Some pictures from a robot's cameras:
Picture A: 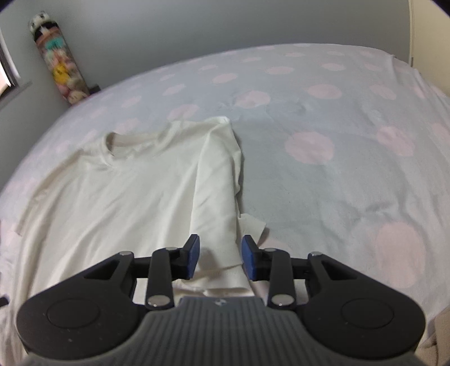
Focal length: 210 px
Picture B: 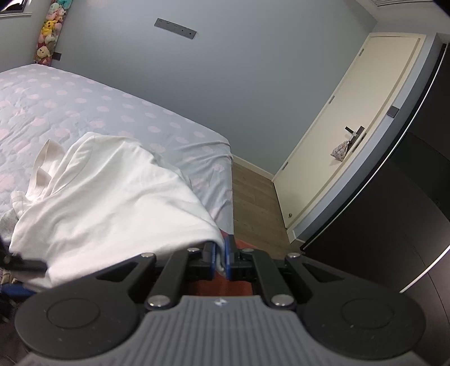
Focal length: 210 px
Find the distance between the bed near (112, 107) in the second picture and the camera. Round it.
Roughly 97 cm

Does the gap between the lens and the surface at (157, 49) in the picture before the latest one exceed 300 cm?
No

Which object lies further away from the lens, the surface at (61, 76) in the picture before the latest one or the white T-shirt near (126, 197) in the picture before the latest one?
The surface at (61, 76) in the picture before the latest one

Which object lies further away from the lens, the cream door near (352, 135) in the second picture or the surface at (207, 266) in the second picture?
The cream door near (352, 135) in the second picture

